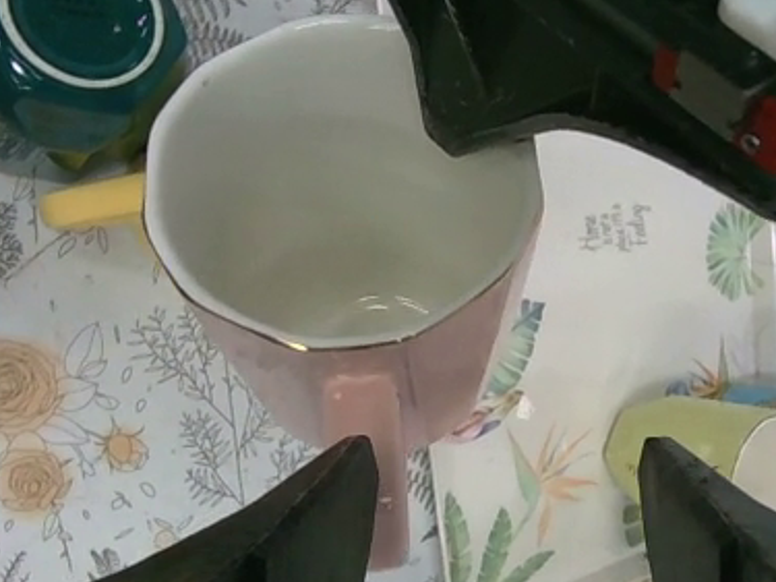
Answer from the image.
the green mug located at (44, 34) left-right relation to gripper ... left
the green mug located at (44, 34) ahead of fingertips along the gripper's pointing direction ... 0.149 m
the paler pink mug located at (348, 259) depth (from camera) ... 0.223 m
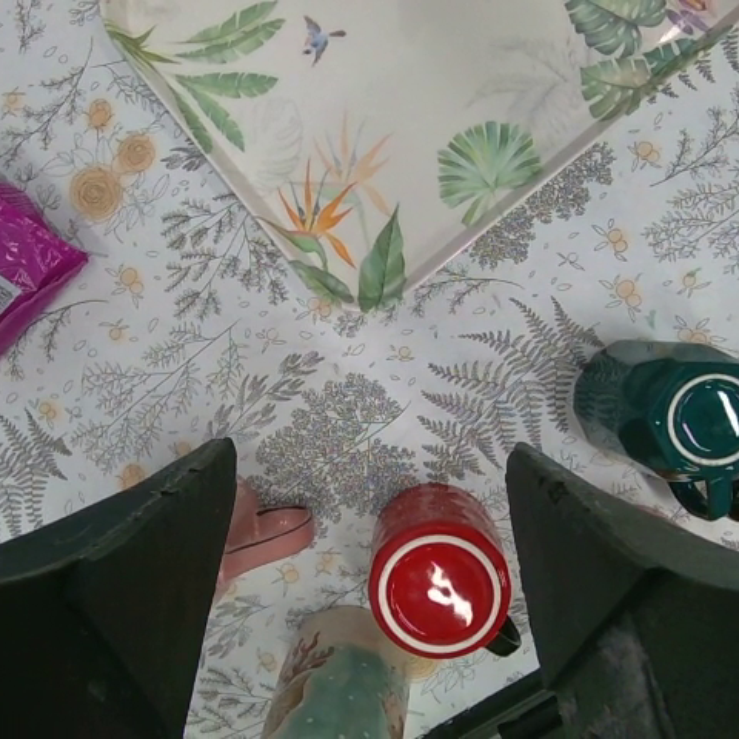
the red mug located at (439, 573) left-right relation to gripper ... right
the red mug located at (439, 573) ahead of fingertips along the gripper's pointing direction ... 0.053 m
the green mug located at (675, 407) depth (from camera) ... 0.300 m
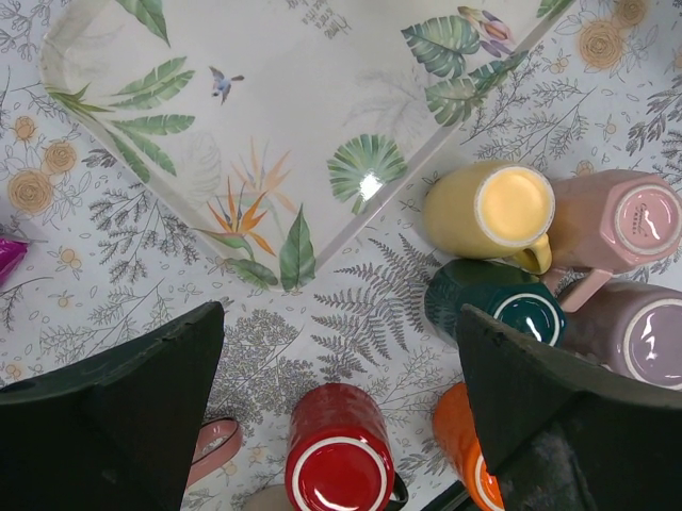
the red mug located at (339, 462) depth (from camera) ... 0.302 m
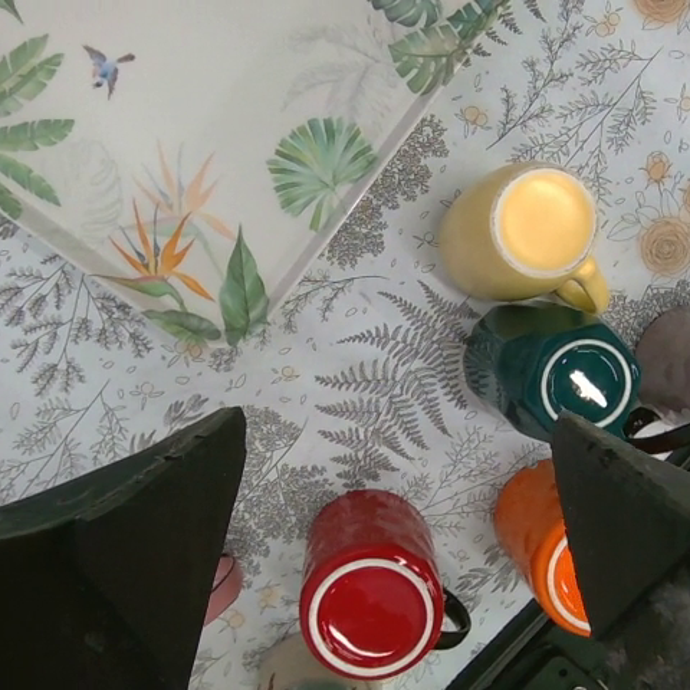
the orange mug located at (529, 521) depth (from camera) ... 0.344 m
